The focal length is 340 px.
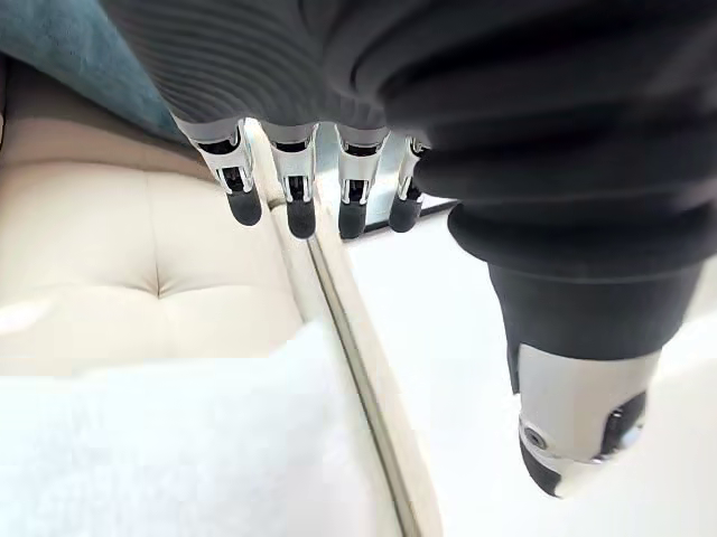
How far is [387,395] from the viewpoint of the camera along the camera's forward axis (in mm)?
439

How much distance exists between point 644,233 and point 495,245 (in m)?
0.022

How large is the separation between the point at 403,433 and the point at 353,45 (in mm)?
434

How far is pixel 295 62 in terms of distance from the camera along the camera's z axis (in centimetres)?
6.5

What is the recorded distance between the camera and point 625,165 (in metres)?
0.044

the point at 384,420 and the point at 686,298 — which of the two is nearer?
the point at 686,298

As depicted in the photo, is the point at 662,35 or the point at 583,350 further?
the point at 583,350

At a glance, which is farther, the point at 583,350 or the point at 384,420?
the point at 384,420

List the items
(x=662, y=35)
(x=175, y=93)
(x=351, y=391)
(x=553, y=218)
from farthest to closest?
(x=351, y=391), (x=175, y=93), (x=553, y=218), (x=662, y=35)

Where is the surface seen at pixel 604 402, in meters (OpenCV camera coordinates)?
(0.046, 0.024, 0.067)

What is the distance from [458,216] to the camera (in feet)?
0.233

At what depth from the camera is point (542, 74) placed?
42 millimetres

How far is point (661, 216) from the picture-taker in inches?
1.87

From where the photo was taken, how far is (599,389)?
0.065 m

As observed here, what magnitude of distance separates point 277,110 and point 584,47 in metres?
0.067

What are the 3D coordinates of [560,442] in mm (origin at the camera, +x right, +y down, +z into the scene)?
(45, 38, 80)

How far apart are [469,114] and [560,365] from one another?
0.050 meters

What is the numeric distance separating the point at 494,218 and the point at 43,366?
359mm

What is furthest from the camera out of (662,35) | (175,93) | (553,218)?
(175,93)

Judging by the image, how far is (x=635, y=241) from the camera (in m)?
0.049

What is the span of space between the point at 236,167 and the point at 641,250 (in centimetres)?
13.8

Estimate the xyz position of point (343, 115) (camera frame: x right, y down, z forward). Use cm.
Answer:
(-0.6, -4.2, 8.7)

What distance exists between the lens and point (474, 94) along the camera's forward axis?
0.048 meters
